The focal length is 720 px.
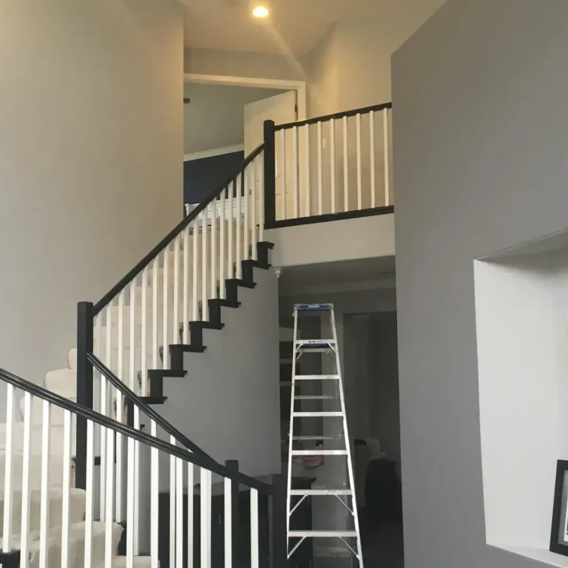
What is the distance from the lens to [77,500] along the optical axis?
4063 millimetres

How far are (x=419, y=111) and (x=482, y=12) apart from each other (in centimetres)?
79

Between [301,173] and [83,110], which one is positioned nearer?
[83,110]

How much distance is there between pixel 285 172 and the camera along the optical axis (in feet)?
21.0

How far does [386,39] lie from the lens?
7633 millimetres

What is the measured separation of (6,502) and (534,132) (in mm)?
2997

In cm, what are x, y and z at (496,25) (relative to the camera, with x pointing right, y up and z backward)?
(112, 136, -390)

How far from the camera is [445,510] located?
13.9ft

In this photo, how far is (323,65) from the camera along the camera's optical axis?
8184mm

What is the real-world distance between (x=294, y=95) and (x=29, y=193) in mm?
4048

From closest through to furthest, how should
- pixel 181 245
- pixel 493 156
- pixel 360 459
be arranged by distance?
1. pixel 493 156
2. pixel 181 245
3. pixel 360 459

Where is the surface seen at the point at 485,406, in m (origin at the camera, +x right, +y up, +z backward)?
(1.08, -0.66, -3.96)

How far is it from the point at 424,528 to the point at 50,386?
2687 mm

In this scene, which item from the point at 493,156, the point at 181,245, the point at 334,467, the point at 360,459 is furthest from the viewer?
the point at 360,459

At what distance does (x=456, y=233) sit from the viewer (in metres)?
4.24

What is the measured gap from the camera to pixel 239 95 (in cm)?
940

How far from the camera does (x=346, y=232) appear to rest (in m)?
6.00

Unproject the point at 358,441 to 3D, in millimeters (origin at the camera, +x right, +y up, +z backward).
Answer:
(930, -1957, -9062)

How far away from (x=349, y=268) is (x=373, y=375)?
4.82 meters

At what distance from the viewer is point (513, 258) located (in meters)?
4.01

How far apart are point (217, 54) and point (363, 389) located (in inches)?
192

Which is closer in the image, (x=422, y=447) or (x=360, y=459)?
(x=422, y=447)

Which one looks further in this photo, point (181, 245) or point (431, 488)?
point (181, 245)
